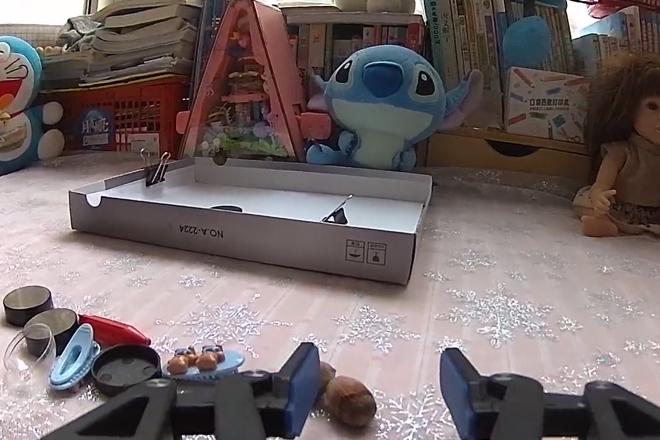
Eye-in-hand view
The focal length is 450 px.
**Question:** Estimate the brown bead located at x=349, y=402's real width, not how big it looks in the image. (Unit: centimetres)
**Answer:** About 2.2 cm

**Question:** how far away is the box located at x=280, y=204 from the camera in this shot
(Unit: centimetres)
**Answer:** About 45.4 cm

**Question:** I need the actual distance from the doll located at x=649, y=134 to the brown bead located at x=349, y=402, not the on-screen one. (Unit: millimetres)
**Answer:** About 476 mm

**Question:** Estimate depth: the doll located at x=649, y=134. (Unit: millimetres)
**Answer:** About 448 mm

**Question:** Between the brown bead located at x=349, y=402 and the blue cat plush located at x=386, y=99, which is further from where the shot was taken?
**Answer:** The blue cat plush

